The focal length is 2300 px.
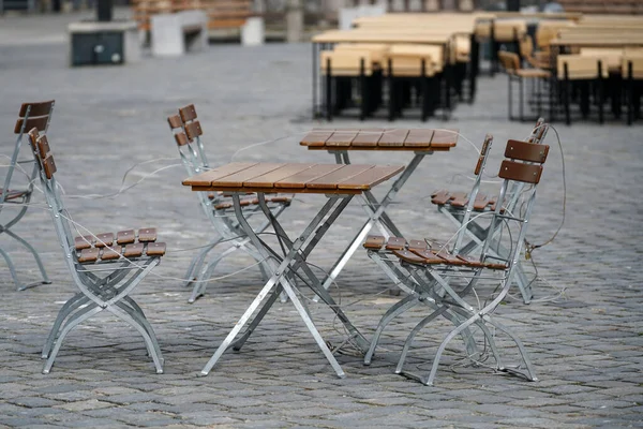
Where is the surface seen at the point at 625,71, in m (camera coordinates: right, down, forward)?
(3.70, -1.74, 28.03)

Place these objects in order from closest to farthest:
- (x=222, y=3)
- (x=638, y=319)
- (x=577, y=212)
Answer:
(x=638, y=319) < (x=577, y=212) < (x=222, y=3)

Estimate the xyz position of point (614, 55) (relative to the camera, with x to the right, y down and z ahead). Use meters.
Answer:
(3.69, -2.01, 29.04)

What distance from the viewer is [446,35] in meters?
31.2

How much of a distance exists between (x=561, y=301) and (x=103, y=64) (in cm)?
3187

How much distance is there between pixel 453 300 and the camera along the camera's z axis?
1061 centimetres

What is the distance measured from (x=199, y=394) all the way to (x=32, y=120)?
4.52 meters

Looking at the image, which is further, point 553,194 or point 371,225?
point 553,194

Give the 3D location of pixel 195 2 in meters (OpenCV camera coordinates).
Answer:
(-3.10, -5.21, 56.70)

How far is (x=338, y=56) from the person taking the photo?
29118 mm

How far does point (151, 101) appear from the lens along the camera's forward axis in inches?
1309

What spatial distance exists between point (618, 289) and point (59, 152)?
11.5 meters

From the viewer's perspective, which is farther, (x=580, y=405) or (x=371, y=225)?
(x=371, y=225)

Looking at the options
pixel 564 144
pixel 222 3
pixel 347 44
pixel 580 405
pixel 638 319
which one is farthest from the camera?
pixel 222 3

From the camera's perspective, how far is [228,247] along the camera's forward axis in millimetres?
14683

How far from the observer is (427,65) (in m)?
29.2

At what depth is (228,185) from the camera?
404 inches

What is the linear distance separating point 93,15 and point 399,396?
7031 centimetres

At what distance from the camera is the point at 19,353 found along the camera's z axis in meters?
11.2

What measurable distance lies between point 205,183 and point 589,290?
3.90 metres

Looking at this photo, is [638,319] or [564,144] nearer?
[638,319]

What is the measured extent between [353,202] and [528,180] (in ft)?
28.4

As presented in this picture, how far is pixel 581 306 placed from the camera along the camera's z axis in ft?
42.1
